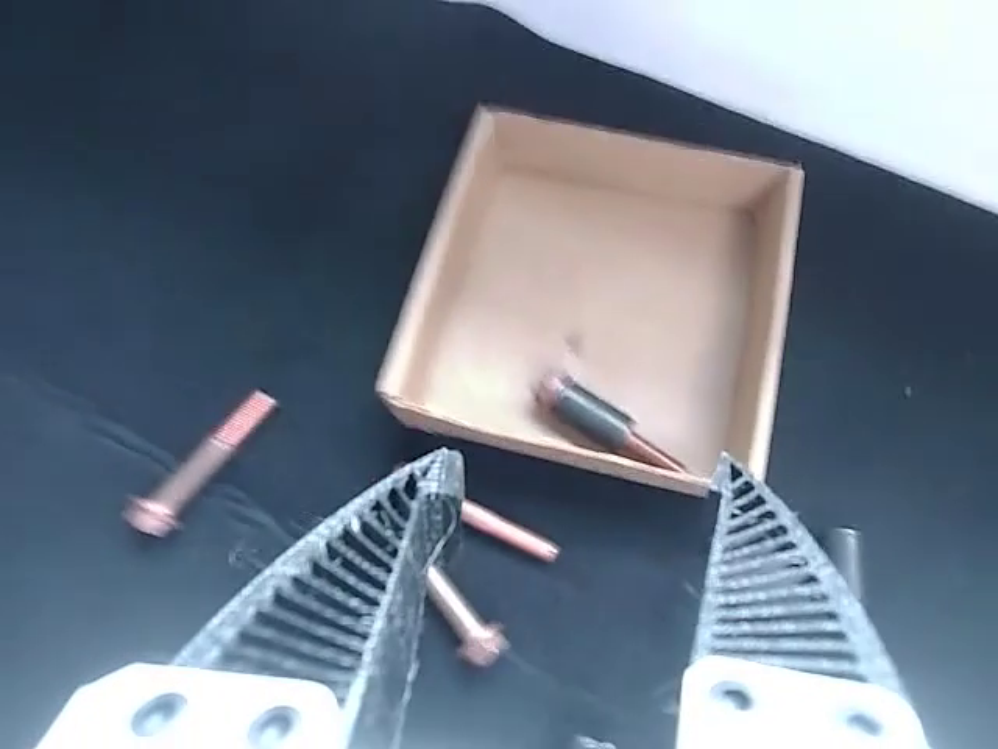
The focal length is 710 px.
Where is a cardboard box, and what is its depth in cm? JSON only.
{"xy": [640, 250], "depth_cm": 36.7}
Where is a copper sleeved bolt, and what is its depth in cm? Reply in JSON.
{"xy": [153, 515], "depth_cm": 31.9}
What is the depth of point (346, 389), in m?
0.357
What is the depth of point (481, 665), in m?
0.302
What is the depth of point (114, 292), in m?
0.390
